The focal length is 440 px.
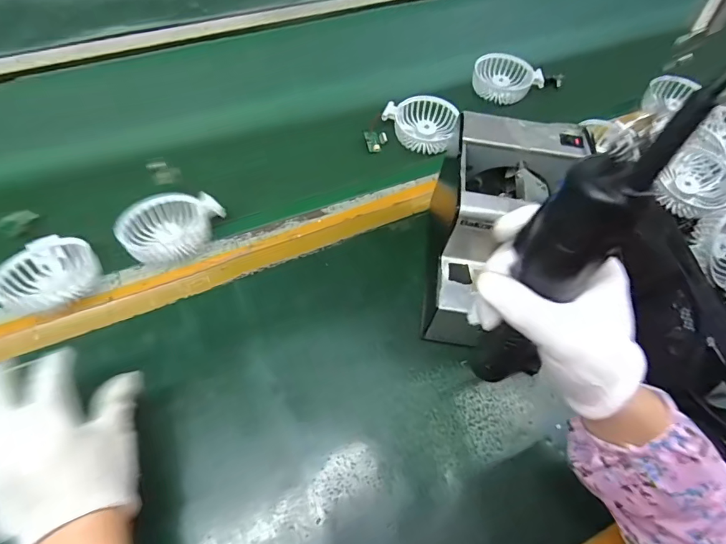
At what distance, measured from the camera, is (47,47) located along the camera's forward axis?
665mm

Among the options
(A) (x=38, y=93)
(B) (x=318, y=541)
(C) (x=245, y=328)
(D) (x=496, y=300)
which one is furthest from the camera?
(A) (x=38, y=93)

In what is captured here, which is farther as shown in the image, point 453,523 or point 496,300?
point 453,523

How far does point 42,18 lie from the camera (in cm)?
68.2

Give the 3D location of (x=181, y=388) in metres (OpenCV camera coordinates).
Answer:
(-0.174, 0.112, 0.417)

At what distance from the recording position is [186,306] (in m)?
0.456

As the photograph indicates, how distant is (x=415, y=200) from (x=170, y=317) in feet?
1.020

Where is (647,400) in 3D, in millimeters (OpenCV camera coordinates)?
(183, 83, 281)

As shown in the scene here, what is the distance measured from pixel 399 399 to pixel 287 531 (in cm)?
14.5

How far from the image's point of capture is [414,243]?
0.519 m

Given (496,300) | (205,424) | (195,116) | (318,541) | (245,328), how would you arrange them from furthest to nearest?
(195,116) → (245,328) → (205,424) → (318,541) → (496,300)

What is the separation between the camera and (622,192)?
182mm

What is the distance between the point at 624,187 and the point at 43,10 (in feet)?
2.877

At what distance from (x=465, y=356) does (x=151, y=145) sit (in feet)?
1.973

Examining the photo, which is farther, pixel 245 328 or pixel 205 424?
pixel 245 328

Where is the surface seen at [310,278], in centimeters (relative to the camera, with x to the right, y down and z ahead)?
(-5.7, 0.7, 47.2)

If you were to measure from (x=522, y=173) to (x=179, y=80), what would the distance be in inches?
23.23

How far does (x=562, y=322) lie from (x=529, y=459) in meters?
0.213

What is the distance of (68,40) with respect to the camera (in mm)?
670

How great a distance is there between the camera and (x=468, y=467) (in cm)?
39.1

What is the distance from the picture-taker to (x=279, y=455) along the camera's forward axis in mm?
388

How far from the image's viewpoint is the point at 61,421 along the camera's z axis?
1.004 ft

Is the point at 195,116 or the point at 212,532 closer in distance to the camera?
the point at 212,532
